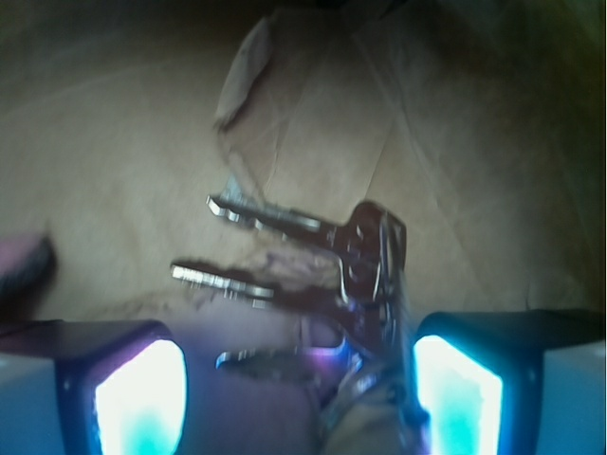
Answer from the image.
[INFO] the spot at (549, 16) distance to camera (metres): 0.057
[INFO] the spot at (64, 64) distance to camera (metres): 0.082
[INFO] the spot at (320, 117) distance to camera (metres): 0.092
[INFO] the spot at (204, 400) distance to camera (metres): 0.076
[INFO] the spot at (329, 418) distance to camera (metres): 0.079
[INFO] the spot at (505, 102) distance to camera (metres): 0.081
